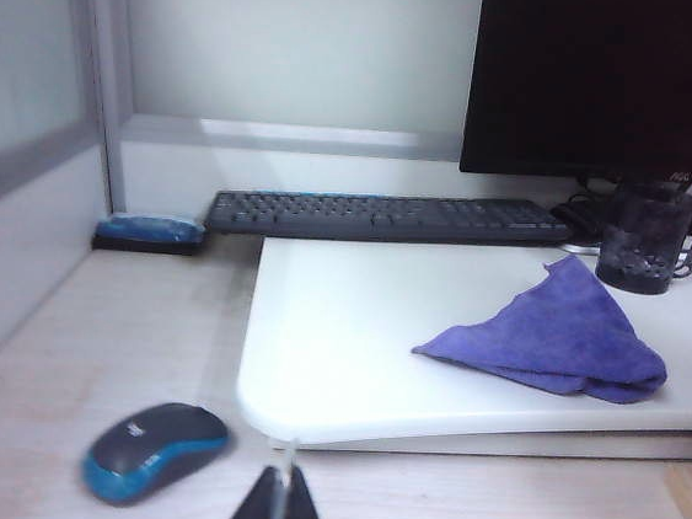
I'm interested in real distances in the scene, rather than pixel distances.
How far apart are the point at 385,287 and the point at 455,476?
0.656 feet

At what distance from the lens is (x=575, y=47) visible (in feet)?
2.08

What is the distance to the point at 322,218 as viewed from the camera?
0.66 m

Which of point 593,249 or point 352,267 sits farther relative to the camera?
point 593,249

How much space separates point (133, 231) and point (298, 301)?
1.021 ft

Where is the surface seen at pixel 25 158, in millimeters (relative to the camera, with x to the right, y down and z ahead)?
(-305, -96, 530)

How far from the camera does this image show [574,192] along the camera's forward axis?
31.24 inches

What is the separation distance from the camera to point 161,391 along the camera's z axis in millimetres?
454

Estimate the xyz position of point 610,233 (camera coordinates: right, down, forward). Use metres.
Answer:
(0.286, -0.029, 0.610)

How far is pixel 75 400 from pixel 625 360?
1.341 feet

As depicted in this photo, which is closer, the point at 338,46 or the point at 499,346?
the point at 499,346

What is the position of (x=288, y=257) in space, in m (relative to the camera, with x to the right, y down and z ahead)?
(-0.062, -0.002, 0.593)

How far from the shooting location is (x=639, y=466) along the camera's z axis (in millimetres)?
421

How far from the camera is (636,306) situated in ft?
1.82

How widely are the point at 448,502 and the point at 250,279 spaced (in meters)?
0.37

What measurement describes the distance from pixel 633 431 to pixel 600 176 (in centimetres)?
39.0

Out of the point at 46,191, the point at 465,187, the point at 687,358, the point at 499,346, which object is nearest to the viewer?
the point at 499,346

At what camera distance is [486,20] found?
2.043ft

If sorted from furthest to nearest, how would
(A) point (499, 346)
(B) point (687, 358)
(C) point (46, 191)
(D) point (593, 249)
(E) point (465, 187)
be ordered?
(E) point (465, 187) > (D) point (593, 249) > (C) point (46, 191) > (B) point (687, 358) > (A) point (499, 346)

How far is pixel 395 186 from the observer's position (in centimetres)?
77.5

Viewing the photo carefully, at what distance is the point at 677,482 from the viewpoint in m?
0.40

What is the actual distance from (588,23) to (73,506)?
663 mm

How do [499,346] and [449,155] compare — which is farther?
[449,155]
